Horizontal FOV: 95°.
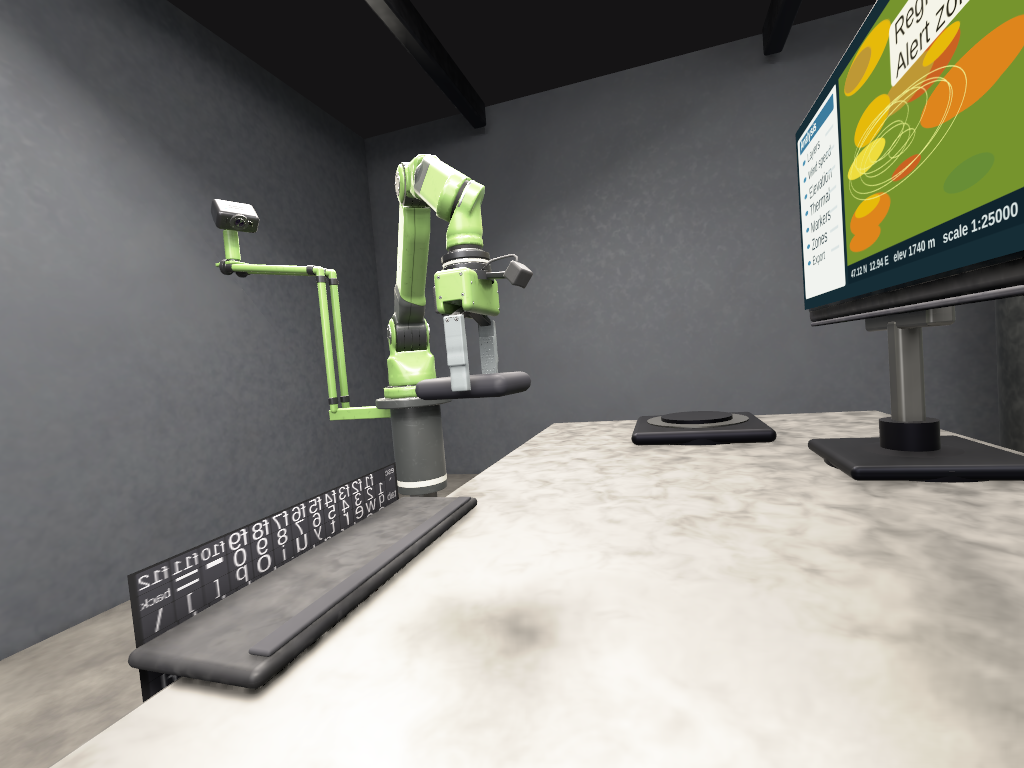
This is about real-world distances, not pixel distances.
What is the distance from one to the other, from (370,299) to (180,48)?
2.09m

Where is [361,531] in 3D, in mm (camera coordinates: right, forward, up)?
(-232, 725, -228)

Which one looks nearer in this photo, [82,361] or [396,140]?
[82,361]

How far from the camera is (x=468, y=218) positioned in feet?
1.95

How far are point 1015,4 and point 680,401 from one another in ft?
11.02

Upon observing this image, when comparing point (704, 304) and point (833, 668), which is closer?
point (833, 668)

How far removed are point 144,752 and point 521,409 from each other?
3813 mm

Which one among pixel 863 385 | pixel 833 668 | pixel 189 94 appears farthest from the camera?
pixel 863 385

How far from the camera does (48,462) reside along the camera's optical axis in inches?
79.62

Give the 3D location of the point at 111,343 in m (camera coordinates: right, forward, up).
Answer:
(-1.946, 2.283, 0.197)

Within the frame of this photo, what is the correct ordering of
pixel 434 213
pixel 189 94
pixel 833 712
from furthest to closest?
pixel 434 213, pixel 189 94, pixel 833 712

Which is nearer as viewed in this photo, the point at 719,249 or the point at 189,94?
the point at 189,94

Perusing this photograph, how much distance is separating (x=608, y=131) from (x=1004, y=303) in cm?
272.6

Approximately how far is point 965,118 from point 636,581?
72.0 cm

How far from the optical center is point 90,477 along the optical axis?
2.17m

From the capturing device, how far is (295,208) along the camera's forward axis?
3515 mm

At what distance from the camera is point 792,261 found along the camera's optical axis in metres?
3.42

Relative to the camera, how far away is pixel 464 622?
0.48 meters

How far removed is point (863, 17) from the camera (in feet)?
10.48

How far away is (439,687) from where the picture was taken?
38.3 centimetres

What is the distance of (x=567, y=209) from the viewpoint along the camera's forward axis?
389.3 cm

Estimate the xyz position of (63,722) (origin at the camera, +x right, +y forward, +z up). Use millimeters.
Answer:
(-1392, 1459, -1051)

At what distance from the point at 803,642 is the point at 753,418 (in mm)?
1066
